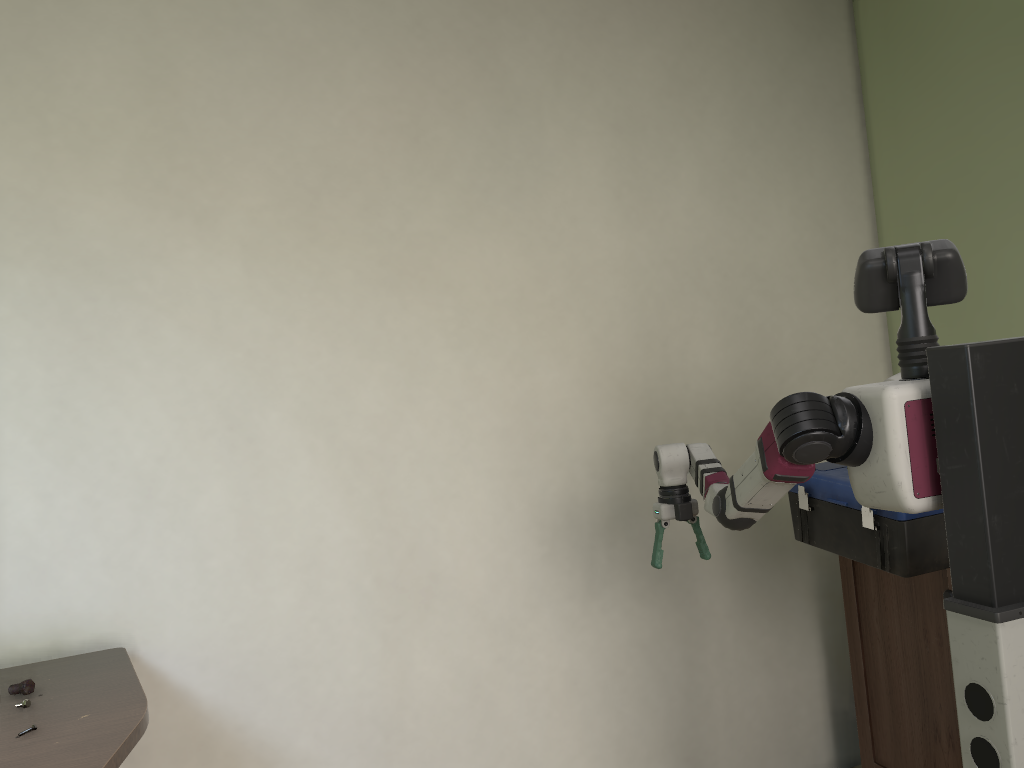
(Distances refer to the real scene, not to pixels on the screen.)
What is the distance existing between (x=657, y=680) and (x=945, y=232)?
1499mm

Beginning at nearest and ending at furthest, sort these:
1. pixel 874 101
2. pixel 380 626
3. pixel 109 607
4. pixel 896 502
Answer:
pixel 896 502, pixel 109 607, pixel 380 626, pixel 874 101

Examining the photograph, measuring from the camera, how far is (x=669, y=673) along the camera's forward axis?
103.59 inches

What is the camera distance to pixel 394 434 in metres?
2.405

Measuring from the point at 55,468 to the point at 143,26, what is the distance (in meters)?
1.069

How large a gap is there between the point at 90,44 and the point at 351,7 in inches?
25.03

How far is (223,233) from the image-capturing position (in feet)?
7.500

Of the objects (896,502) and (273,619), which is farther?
(273,619)

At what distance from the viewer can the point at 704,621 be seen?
2670mm

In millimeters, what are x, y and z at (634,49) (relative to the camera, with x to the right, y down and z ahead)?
(347, -948, 2649)

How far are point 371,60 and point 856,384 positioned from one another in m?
1.702

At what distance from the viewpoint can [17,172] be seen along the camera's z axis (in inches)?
84.54

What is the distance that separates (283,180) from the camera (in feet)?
7.658

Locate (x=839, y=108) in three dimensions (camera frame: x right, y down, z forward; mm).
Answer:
(1003, -843, 2862)

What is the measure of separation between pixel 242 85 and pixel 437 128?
49.8cm

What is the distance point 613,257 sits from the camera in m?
2.611

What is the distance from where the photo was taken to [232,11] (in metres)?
2.307

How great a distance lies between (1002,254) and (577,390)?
117.2cm

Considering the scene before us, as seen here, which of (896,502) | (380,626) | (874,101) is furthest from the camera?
(874,101)

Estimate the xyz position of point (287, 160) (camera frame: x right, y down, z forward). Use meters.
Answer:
(-0.562, -0.559, 2.339)

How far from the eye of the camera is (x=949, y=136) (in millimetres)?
2585

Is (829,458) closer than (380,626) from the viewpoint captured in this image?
Yes
